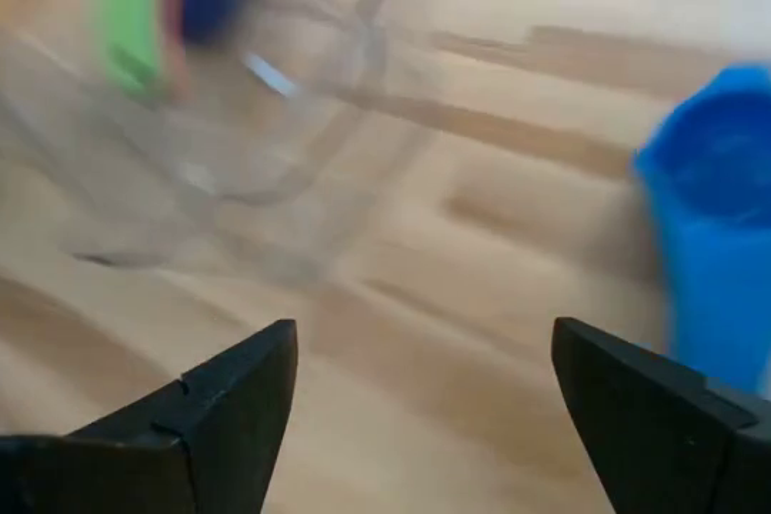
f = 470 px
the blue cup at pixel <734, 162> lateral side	right
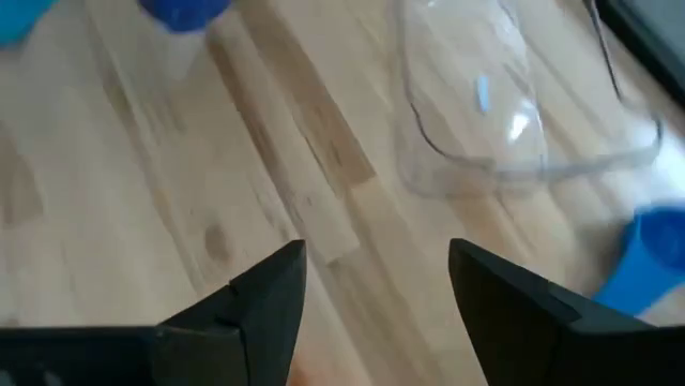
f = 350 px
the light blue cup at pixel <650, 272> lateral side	right
